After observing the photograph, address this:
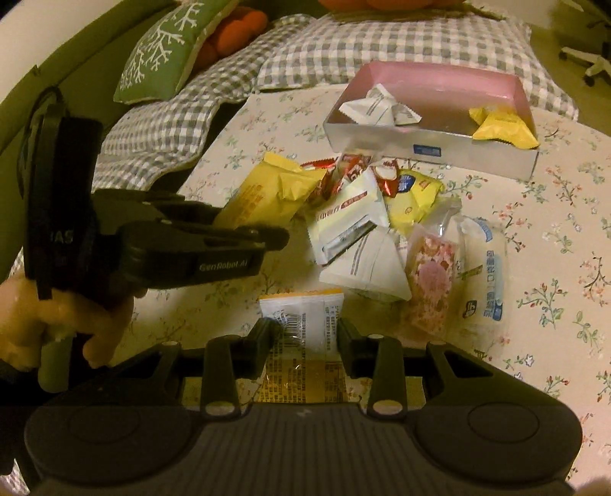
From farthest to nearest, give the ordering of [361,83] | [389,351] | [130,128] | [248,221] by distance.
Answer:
[130,128] > [361,83] > [248,221] > [389,351]

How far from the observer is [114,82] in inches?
25.80

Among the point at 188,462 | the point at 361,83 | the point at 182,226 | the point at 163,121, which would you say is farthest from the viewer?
the point at 163,121

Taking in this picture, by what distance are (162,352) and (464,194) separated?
0.288 m

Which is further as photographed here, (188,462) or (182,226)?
(182,226)

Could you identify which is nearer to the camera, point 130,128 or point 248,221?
point 248,221

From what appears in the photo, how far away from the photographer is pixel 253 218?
0.676 ft

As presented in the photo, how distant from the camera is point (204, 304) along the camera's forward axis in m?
0.292

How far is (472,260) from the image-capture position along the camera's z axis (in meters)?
0.197

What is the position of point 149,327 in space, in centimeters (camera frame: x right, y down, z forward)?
(-18.6, 8.2, 30.1)

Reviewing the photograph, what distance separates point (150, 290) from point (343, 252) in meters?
0.254

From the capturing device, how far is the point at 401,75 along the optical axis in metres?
0.371

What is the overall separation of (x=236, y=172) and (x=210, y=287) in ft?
0.597

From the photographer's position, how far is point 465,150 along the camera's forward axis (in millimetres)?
248

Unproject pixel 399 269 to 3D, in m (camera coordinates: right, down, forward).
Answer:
(0.069, 0.007, 0.195)

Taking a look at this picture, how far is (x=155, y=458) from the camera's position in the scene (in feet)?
0.122

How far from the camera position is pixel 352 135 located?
31.0 centimetres

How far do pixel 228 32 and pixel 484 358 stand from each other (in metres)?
0.804

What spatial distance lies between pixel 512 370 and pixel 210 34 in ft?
2.699

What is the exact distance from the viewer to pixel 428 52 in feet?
1.083

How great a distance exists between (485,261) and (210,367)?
0.207m

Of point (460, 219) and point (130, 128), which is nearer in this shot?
point (460, 219)

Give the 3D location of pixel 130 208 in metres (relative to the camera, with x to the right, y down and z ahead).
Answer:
(-0.105, -0.032, 0.148)
